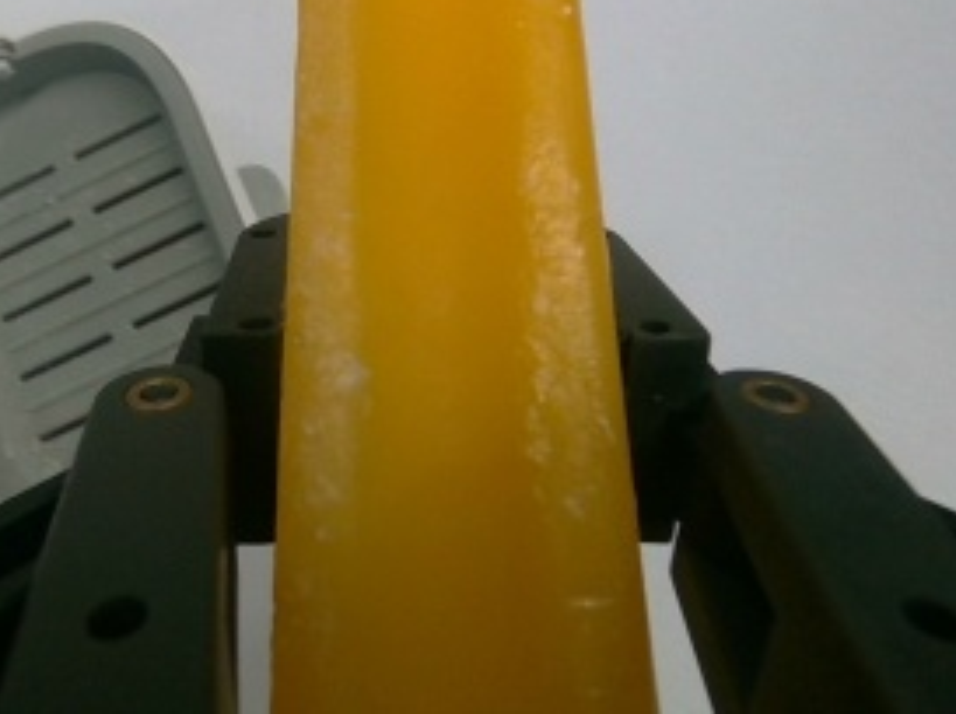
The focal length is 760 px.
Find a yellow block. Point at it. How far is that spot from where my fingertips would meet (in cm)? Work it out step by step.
Where the fingertips would meet: pixel (408, 261), depth ≈ 10.8 cm
Yellow block: pixel (460, 582), depth ≈ 6.6 cm
Forward = object depth - fingertip depth = 6.6 - 10.8 = -4.2 cm
Right of the fingertips ≈ 0.3 cm
Down from the fingertips ≈ 3.0 cm
Total distance = √(forward² + right² + down²) = √((-4.2)² + 0.3² + 3.0²) = 5.2 cm
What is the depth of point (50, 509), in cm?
7.5
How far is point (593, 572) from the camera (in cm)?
6.7
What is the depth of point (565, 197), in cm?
7.8
